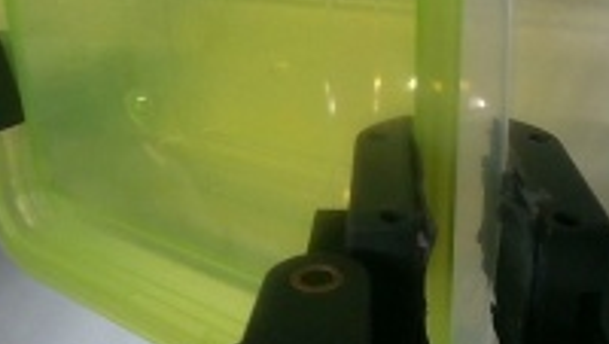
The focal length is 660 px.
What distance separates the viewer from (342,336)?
6.2 cm

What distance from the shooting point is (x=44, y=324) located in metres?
0.240

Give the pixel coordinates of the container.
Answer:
[199,41]

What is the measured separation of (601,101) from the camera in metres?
0.140

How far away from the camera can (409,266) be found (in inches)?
2.90

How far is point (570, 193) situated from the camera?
7.7 centimetres

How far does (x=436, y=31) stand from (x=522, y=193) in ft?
0.080

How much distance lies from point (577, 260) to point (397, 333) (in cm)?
2.2

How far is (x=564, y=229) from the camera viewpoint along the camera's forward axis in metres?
0.070

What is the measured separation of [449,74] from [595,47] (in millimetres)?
76

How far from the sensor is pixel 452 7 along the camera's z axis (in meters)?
0.085

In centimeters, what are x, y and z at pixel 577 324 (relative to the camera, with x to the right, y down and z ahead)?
(3.1, 1.7, 7.2)

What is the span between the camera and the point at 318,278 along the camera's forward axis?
0.240ft

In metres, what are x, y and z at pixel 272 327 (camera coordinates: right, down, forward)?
(-0.003, 0.015, 0.064)
